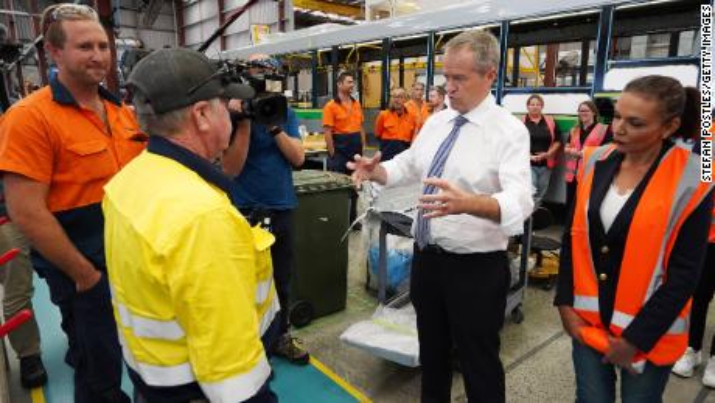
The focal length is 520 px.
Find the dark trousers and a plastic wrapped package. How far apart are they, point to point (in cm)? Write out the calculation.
Dark trousers: pixel (279, 255), depth ≈ 280.9 cm
Plastic wrapped package: pixel (387, 335), depth ≈ 288.6 cm
Offset across the image ≈ 74.3 cm
Depth offset = 288.6 − 280.9 = 7.7 cm
Straight-line distance = √(offset across the image² + depth offset²) = √(74.3² + 7.7²) = 74.7 cm
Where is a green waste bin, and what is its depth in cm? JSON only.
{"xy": [320, 245], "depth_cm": 334.3}
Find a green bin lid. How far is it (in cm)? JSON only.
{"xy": [319, 181], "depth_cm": 330.6}
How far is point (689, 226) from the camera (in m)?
1.673
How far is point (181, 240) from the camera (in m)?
1.243
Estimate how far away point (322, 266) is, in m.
3.391
